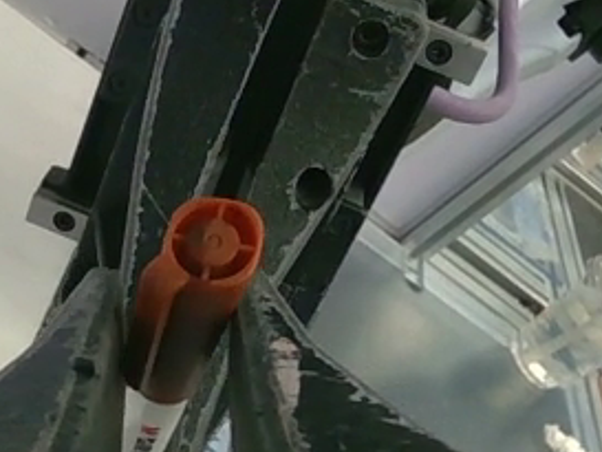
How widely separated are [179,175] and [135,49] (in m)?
0.038

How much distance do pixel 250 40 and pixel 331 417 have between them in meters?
0.120

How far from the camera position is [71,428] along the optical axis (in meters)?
0.083

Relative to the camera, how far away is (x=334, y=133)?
198 millimetres

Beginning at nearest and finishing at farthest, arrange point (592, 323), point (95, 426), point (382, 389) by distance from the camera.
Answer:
point (95, 426) → point (382, 389) → point (592, 323)

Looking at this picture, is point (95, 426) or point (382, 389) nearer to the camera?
point (95, 426)

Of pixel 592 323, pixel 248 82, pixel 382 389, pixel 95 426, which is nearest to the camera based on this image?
pixel 95 426

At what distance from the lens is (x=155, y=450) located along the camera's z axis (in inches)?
6.54

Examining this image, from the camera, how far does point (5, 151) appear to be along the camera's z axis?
0.647 m

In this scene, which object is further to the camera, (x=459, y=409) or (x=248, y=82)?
(x=459, y=409)

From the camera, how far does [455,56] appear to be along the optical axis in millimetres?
215

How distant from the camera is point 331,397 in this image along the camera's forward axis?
0.092 m

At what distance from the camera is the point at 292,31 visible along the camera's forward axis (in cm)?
20.0

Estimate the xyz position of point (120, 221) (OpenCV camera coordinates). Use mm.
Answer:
(-42, -1, 218)

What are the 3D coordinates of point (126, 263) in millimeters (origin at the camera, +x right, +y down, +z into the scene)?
(-36, 8, 191)

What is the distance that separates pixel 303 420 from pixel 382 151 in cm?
15.2

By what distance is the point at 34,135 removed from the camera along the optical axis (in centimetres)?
67.8

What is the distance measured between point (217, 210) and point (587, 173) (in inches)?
54.35

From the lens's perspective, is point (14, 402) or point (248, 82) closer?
point (14, 402)

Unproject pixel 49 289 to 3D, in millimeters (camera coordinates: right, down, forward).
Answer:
(-162, 41, 601)

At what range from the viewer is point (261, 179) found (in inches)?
7.71

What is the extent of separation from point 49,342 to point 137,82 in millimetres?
120

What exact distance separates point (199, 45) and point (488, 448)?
2.335 ft
